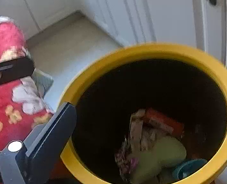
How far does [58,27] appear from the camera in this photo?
1.787m

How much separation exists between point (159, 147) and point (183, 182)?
22.5cm

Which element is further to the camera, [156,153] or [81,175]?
[156,153]

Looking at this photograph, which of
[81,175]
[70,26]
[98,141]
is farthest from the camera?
[70,26]

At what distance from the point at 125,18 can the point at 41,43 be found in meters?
1.167

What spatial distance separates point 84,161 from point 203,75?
22.9cm

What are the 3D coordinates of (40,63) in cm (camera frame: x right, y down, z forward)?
(-60.7, -21.0, 152.7)

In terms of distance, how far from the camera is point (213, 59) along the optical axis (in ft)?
0.913

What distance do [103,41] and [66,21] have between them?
0.627 m

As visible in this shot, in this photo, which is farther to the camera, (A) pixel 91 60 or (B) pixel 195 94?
(A) pixel 91 60

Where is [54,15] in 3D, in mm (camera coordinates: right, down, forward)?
(-586, -690, 1717)

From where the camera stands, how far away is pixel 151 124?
439mm

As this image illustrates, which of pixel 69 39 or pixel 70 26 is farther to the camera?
pixel 70 26

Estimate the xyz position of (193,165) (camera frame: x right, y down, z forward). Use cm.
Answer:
(13.3, 13.9, 31.5)

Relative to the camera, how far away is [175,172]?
0.335 meters

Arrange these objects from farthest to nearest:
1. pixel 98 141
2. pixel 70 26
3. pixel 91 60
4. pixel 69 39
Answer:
pixel 70 26, pixel 69 39, pixel 91 60, pixel 98 141

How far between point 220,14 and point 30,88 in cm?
40.1

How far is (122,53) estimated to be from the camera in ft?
1.187

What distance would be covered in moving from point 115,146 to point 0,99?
0.260 metres

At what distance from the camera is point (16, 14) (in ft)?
5.014

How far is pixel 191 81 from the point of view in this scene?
33.3cm

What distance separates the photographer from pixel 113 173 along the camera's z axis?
14.80 inches

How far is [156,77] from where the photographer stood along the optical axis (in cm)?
37.8
